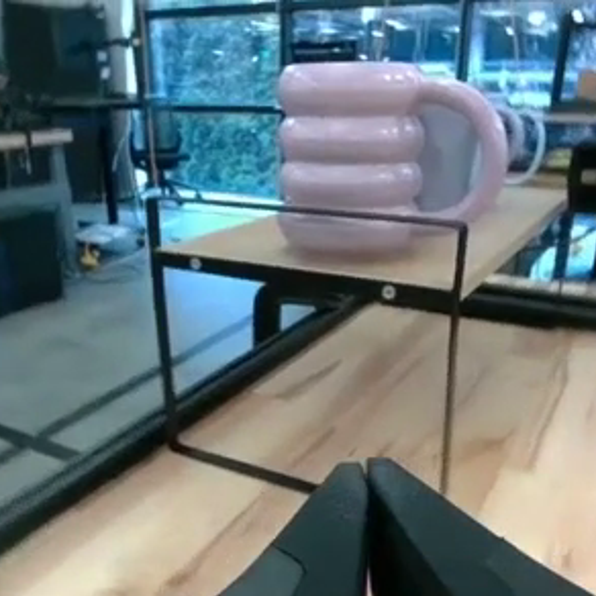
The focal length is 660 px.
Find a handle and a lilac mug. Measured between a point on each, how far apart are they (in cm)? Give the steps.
Handle: at (448, 92), depth ≈ 36.1 cm
Lilac mug: at (354, 133), depth ≈ 37.1 cm
Gap in the image plane ≈ 5.4 cm
Depth gap = 37.1 - 36.1 = 1.0 cm
Straight-line distance = √(gap in the image plane² + depth gap²) = √(5.4² + 1.0²) = 5.5 cm
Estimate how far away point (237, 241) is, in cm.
42.8
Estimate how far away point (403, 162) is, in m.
0.381
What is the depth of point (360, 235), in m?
0.374
